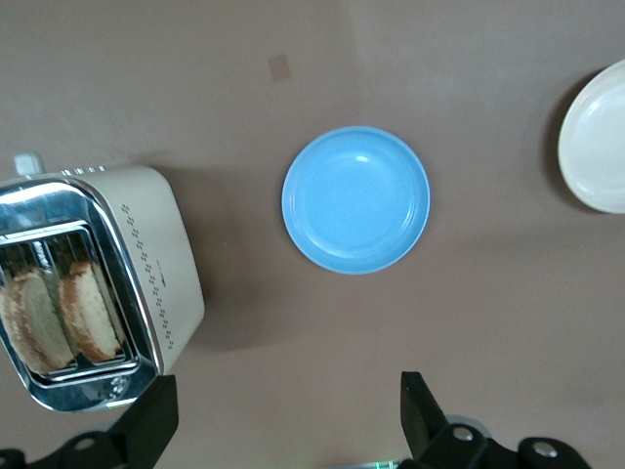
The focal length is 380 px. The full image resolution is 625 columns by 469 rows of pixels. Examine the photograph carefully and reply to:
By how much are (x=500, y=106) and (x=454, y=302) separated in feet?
0.933

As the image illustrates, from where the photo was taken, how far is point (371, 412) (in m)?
0.621

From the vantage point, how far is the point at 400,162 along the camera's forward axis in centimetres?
50.5

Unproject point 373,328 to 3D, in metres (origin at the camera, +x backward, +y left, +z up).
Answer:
(-0.582, -0.089, -0.139)

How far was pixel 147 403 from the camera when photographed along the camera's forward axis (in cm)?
12.5

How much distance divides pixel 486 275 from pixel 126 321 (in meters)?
0.482

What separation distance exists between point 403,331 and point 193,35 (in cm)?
50.7

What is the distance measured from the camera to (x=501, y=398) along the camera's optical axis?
24.15 inches

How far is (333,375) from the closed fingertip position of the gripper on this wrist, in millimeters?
467

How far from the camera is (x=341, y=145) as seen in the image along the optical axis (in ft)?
1.640

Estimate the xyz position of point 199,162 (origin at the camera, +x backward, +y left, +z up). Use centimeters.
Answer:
(-51.8, 15.9, 10.4)

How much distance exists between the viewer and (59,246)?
1.204ft

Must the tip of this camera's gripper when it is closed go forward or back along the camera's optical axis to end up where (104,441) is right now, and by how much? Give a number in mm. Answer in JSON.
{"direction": "back", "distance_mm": 60}

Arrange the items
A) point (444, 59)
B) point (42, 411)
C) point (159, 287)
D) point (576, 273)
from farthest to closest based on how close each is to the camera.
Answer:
point (42, 411), point (576, 273), point (444, 59), point (159, 287)

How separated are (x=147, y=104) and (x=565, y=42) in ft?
1.801

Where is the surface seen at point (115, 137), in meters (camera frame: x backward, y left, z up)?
(-0.510, 0.271, 0.137)

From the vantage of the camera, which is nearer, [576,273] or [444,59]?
[444,59]

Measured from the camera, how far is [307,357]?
1.948 feet

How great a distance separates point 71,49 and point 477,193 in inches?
22.51

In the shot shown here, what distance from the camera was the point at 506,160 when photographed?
1.702 ft

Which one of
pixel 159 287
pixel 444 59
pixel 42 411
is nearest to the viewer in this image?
pixel 159 287

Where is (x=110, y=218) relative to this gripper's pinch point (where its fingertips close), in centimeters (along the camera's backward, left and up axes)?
(-19.6, 18.6, 8.2)

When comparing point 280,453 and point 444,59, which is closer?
point 444,59

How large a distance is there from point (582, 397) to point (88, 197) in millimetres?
759

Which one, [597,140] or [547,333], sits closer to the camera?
[597,140]

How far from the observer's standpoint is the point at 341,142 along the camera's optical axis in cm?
49.8

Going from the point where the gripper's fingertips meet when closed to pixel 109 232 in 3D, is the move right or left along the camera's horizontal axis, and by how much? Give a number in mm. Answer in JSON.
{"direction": "left", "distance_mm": 186}
